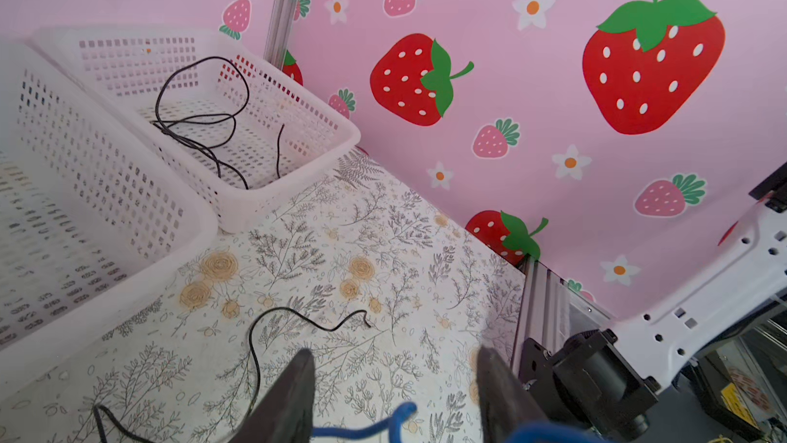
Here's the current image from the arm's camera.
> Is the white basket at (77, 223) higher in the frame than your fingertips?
Yes.
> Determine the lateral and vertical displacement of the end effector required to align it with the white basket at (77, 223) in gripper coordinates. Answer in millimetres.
Go 337 millimetres to the left and 106 millimetres down.
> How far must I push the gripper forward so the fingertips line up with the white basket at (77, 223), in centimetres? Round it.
Roughly 23 centimetres.
